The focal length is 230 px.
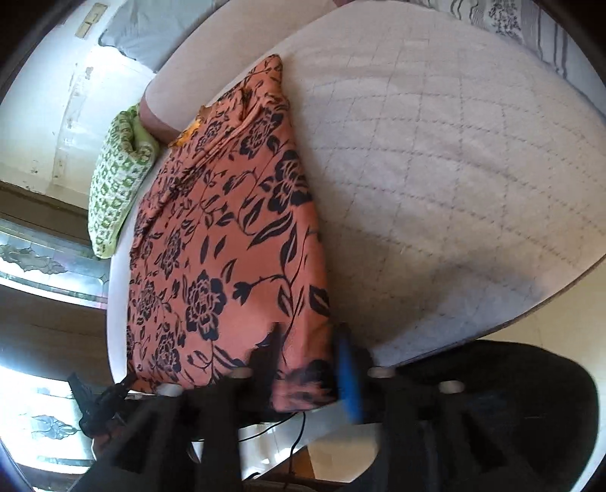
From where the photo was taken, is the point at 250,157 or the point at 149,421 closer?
the point at 149,421

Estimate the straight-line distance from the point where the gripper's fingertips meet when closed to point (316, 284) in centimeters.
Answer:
3.0

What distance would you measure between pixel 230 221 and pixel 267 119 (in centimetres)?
14.0

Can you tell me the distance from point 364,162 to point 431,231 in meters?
0.077

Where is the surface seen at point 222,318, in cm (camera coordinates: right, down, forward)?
(-7.3, 4.5, 19.4)

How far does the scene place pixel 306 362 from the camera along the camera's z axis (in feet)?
0.399

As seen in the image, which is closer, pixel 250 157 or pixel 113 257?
pixel 250 157

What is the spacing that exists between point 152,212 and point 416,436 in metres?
0.534

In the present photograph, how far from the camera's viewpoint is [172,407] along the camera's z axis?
5.8 centimetres

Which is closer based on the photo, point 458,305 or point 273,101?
point 458,305

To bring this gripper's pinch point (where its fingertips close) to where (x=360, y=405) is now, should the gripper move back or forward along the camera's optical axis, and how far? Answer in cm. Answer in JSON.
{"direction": "back", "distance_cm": 6.2}

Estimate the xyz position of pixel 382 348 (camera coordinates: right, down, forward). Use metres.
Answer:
(0.048, 0.052, 0.138)

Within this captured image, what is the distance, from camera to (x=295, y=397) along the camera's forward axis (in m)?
0.119

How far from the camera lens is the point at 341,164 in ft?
0.590

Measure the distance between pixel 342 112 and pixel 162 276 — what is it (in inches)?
12.85

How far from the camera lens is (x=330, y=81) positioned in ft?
0.711

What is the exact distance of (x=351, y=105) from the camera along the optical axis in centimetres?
18.8

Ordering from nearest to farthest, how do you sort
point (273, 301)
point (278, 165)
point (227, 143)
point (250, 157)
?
point (273, 301) < point (278, 165) < point (250, 157) < point (227, 143)

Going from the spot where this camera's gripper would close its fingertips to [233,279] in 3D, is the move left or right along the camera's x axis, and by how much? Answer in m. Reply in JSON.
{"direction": "left", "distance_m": 0.064}

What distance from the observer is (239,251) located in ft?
0.663

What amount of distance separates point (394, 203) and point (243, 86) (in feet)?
1.245

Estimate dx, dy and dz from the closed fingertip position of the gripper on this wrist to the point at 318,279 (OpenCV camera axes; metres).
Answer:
(0.007, -0.029, 0.017)

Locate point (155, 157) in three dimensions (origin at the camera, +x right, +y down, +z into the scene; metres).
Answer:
(-0.490, -0.358, 0.594)

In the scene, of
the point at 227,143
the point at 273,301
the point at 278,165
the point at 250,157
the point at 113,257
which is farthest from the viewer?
the point at 113,257

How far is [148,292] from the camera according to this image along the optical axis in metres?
0.344

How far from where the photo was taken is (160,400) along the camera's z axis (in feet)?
0.197

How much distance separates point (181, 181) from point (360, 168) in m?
0.349
